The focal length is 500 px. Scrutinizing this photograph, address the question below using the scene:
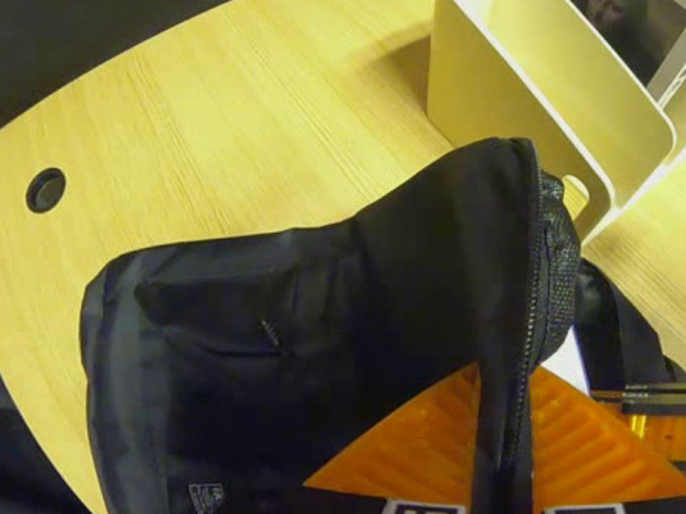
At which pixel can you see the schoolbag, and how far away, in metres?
[288, 341], 0.348 metres

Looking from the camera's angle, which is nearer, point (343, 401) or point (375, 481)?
point (375, 481)

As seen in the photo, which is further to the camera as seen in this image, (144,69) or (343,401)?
(144,69)

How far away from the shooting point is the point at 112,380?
0.323 metres

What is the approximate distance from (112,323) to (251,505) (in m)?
0.304

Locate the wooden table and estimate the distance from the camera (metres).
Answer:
[242, 97], 0.481 metres

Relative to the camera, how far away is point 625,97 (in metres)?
0.307

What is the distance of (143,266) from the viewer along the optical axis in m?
0.360

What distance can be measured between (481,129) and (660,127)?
145 millimetres

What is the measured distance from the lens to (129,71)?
51.0cm

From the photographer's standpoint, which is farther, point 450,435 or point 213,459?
point 213,459

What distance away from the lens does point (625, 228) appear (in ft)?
1.300

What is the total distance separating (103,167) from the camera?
1.525ft

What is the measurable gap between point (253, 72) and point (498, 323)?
1.500 ft

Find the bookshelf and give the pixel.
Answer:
(518,66)

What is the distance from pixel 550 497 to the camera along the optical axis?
0.080 meters

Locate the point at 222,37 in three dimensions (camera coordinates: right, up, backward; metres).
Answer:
(-0.160, 0.279, -0.517)

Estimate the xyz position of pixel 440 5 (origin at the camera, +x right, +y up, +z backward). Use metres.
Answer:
(0.062, 0.212, -0.315)

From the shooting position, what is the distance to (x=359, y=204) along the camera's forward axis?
0.425 meters

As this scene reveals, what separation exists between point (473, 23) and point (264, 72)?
0.269 metres
